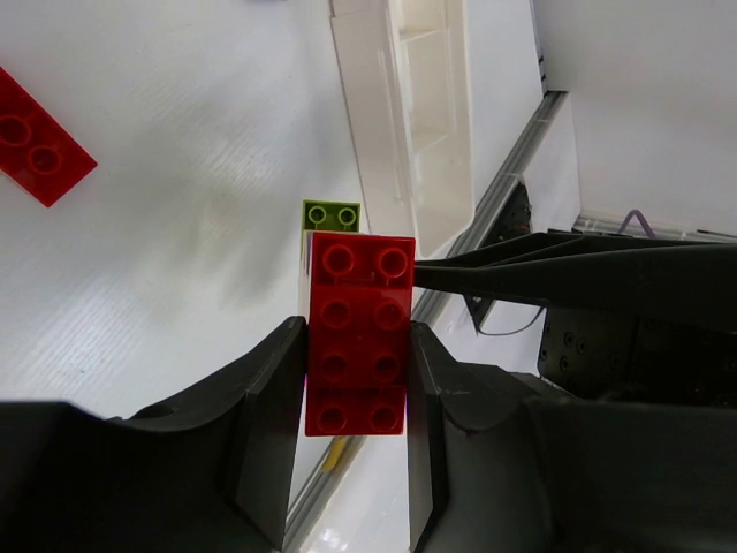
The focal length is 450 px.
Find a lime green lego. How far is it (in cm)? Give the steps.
Pixel: (320, 216)
Edges: (302, 215), (358, 217)
Apparent size = sqrt((358 - 302)^2 + (217 - 215)^2) = 56 px
Real size: about 2.9 cm
Distance = focal length * real size / apparent size = 450 * 2.9 / 56 = 23.3 cm
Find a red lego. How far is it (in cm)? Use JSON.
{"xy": [42, 158], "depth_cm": 20.5}
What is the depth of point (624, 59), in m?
0.615
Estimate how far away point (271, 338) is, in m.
0.123
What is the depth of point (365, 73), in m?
0.335
